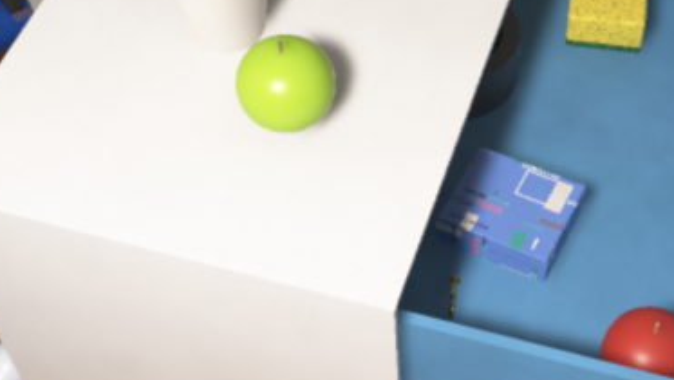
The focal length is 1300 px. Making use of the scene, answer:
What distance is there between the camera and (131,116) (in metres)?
0.891

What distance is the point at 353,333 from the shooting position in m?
0.825

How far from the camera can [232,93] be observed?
89.8 centimetres

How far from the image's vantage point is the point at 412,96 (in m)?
0.886

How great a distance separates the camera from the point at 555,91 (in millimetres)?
1033

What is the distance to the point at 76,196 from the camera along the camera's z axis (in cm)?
85.4

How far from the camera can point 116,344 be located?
0.955 metres

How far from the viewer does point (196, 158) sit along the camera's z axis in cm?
86.6
